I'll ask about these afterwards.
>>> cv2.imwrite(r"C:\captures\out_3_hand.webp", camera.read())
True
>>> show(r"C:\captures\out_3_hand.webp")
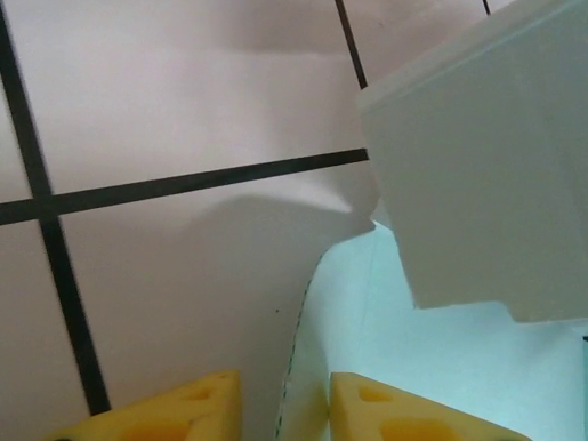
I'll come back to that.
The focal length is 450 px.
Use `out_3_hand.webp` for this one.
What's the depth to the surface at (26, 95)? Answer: 0.086 metres
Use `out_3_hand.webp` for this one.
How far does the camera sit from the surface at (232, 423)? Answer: 0.078 metres
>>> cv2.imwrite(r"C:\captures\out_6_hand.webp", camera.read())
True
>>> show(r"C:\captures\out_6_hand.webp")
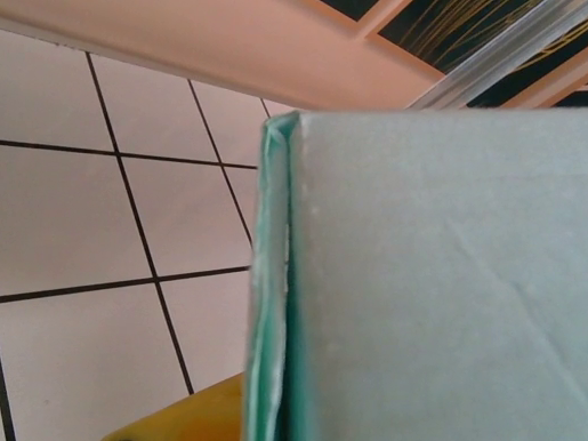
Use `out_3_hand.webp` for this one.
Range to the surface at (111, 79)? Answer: 0.096 metres
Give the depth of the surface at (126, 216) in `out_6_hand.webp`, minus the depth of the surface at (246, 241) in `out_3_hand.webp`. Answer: 0.196 metres
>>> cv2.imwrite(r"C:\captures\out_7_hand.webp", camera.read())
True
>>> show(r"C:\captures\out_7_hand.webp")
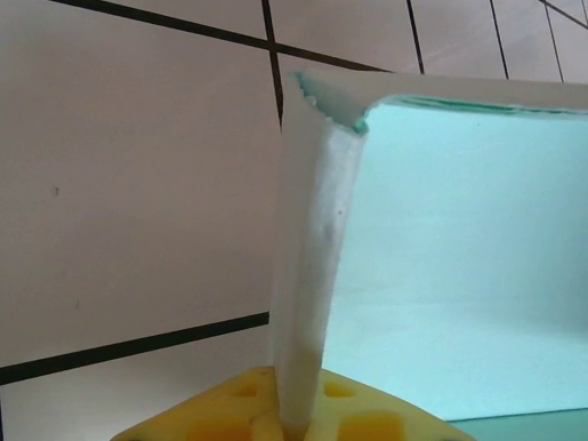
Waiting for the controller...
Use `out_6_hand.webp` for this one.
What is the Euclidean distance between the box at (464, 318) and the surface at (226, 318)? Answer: 0.273 metres
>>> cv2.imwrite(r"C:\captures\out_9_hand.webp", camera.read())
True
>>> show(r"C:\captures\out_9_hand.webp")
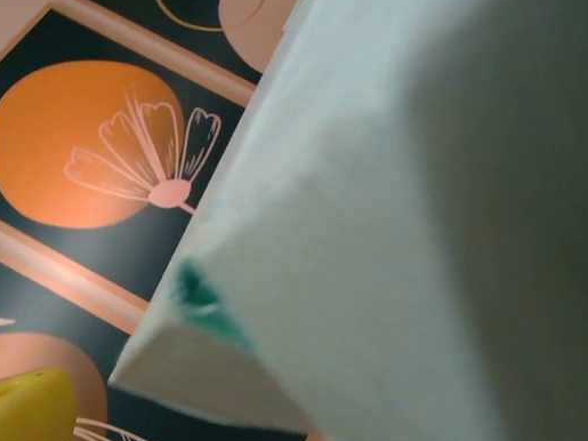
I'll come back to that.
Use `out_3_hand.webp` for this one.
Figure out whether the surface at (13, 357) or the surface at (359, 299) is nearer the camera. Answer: the surface at (13, 357)
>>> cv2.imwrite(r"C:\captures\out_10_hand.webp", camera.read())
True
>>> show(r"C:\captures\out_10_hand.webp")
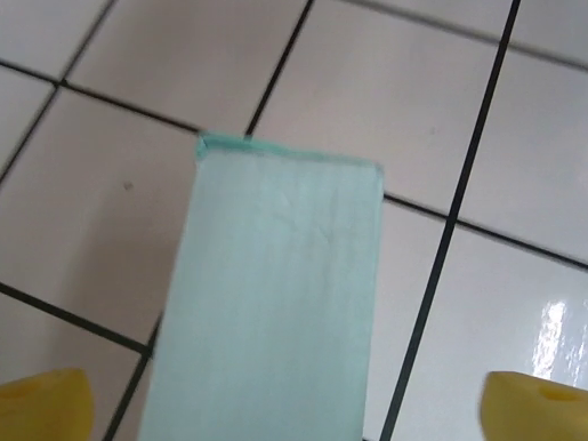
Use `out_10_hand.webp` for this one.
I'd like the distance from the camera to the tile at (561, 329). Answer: 0.186 metres
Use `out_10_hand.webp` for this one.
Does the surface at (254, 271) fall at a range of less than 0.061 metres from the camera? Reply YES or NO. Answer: NO
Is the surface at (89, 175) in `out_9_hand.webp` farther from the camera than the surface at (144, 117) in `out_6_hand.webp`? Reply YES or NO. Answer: YES
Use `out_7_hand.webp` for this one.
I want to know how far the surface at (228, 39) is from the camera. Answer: 0.162 metres
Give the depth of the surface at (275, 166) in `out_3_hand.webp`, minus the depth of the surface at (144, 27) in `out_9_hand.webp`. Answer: -0.569 metres
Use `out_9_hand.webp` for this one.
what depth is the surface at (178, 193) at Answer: 0.603 metres
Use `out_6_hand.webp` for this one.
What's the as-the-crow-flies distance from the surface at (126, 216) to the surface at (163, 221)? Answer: 0.029 metres
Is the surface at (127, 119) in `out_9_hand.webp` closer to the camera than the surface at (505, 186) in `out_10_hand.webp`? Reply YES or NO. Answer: NO
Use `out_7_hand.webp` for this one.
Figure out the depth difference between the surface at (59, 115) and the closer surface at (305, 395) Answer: 0.050 metres
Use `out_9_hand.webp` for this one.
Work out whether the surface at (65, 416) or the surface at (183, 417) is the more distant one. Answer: the surface at (183, 417)
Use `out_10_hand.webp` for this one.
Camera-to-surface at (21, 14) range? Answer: 0.237 metres
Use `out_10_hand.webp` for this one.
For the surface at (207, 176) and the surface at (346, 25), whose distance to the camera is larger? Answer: the surface at (346, 25)
